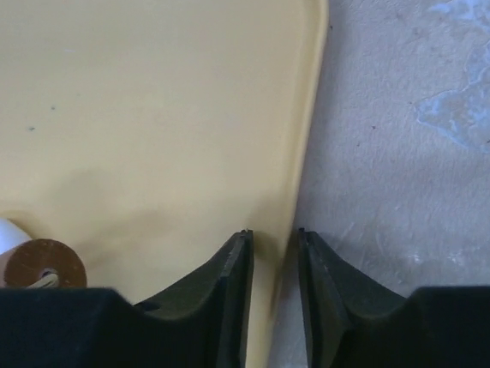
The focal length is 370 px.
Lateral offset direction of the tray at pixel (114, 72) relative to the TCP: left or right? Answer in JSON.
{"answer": "left"}
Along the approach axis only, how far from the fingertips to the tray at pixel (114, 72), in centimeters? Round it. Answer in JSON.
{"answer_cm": 5}
